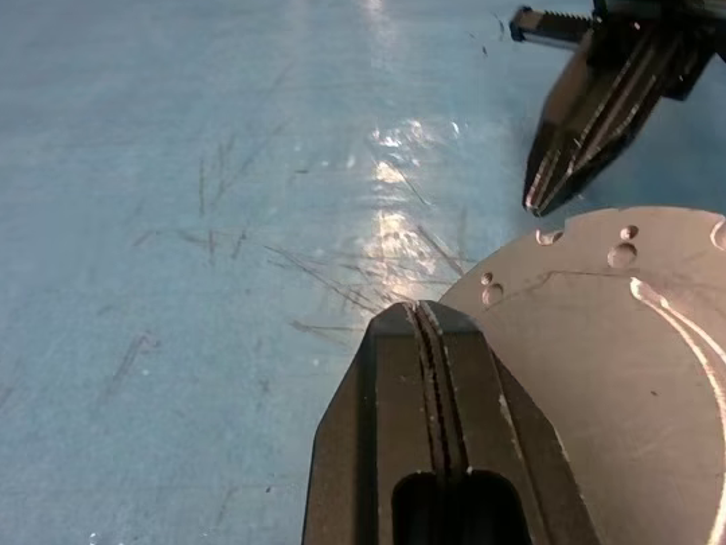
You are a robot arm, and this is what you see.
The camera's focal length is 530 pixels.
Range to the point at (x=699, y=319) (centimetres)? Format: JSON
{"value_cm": 8.8}
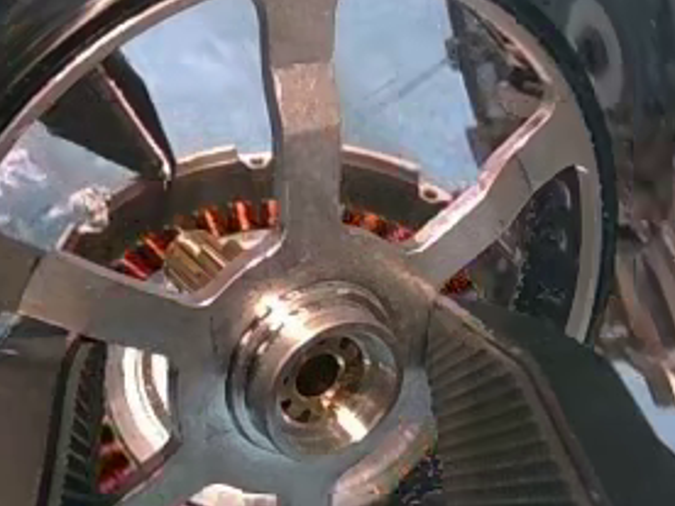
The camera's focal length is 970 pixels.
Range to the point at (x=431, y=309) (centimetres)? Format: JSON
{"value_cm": 9.6}
